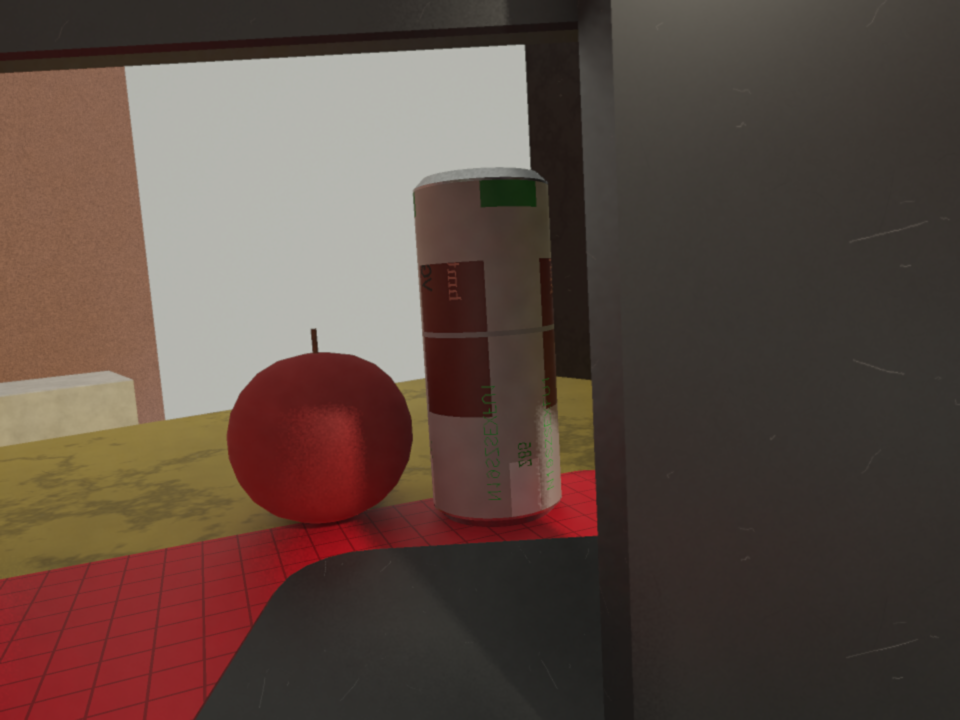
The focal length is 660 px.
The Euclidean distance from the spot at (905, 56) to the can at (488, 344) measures 16.5 centimeters.
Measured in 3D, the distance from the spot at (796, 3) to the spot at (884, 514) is 7.2 centimeters.
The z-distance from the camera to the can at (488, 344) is 24.0 centimeters.
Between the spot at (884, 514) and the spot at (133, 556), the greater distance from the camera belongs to the spot at (133, 556).
